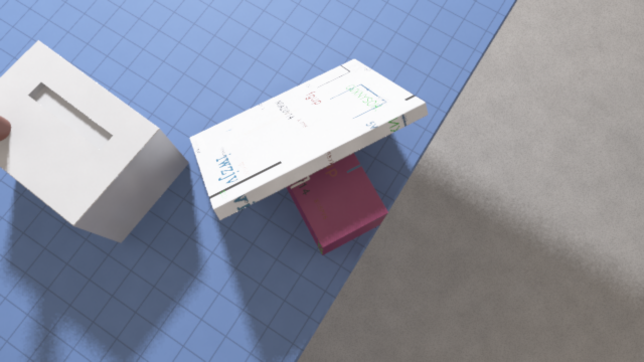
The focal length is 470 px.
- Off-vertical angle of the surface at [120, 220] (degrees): 0°
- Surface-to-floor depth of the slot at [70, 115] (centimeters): 0.6 centimeters
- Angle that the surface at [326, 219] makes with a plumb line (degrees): 90°
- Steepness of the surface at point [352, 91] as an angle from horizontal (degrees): 41°
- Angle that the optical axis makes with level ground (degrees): 74°
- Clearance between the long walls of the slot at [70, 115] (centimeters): 1.3 centimeters
